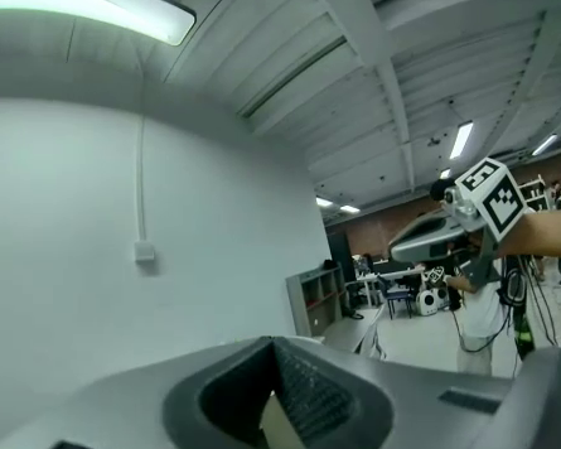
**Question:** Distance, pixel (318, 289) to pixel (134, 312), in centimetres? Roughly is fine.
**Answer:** Straight line: 137 centimeters.

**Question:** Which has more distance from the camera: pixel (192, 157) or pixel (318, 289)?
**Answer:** Pixel (318, 289), by depth.

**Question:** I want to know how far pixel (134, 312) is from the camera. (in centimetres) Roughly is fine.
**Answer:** I'd estimate 64 centimeters.

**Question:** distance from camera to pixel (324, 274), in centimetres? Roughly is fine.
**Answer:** Pixel (324, 274) sits about 174 centimeters away.

